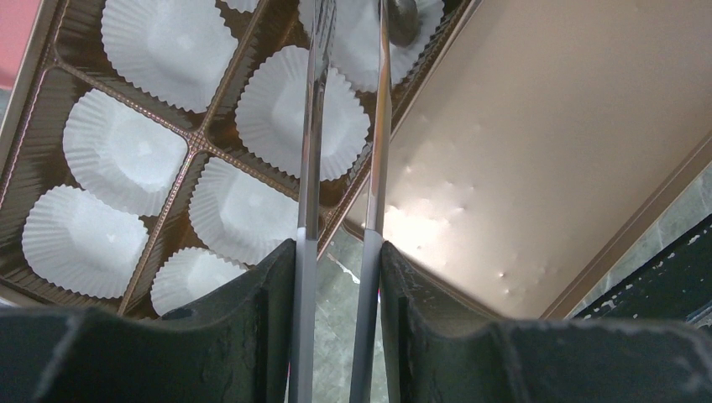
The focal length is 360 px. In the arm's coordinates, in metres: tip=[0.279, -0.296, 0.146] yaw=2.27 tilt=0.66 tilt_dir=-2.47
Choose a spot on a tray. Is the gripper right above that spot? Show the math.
Tray: at (65, 69)
Going straight down, the gripper lands at: (343, 202)
Error right in the picture ≈ -0.162 m
Error up in the picture ≈ 0.079 m
Picture right, in the arm's axes = (cos(yaw), sin(yaw)) = (cos(2.27), sin(2.27)) = (-0.644, 0.765)
Picture up, in the arm's axes = (-sin(yaw), cos(yaw)) = (-0.765, -0.644)
Move = error right × picture right + error up × picture up = -0.162 × (-0.644, 0.765) + 0.079 × (-0.765, -0.644) = (0.044, -0.175) m
New position = tip + move = (0.279, -0.296) + (0.044, -0.175) = (0.323, -0.471) m
Length of the move = √(0.044² + (-0.175)²) = 0.180 m
Lined up (within 0.02 m)? 0.180 ≥ 0.02, so no
